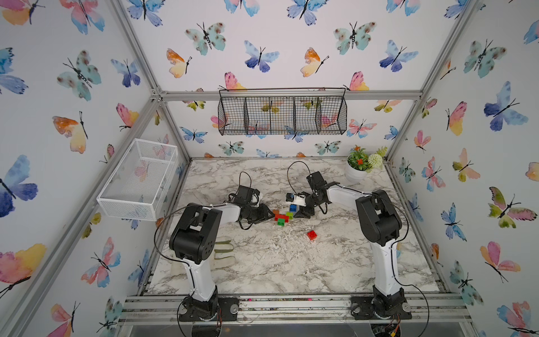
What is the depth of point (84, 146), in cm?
63.6
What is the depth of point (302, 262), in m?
0.862
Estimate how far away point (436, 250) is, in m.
0.905
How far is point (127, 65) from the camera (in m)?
0.794
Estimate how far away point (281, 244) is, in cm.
91.0
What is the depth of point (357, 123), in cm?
110.2
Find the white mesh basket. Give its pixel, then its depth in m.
(141, 179), 0.880 m
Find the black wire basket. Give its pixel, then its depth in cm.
(250, 111), 100.2 cm
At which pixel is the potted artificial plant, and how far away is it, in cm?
(359, 162), 100.3 cm
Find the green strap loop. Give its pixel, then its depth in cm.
(221, 250), 89.0 cm
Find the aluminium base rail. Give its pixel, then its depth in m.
(137, 310), 0.761 m
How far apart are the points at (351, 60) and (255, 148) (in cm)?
64.4
